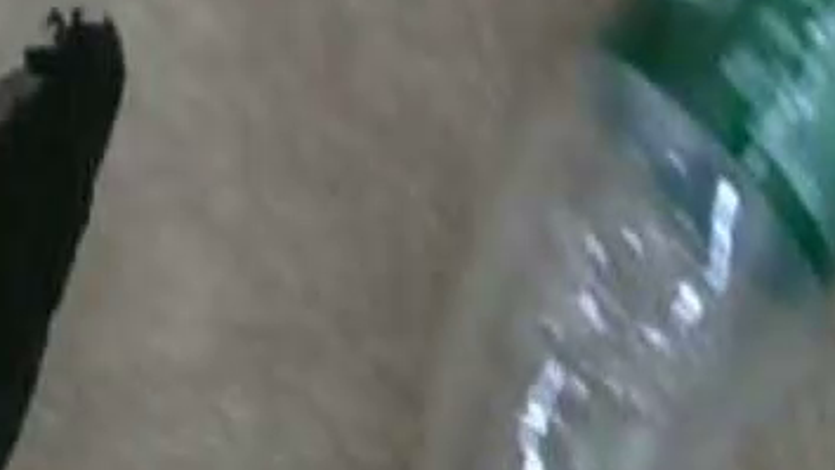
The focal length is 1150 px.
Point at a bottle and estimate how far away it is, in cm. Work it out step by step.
Position in the image: (692, 190)
Edge pixels: (522, 152), (822, 302)
Size in pixels = √((822 − 522)² + (302 − 152)²) = 335 px
Physical size ≈ 5.9 cm
Depth = focal length × physical size / size in pixels = 1150 × 5.9 / 335 = 20.3 cm
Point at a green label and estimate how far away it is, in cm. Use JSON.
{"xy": [803, 8], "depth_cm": 20.0}
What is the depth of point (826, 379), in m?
0.248
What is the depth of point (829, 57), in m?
0.199
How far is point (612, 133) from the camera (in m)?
0.207
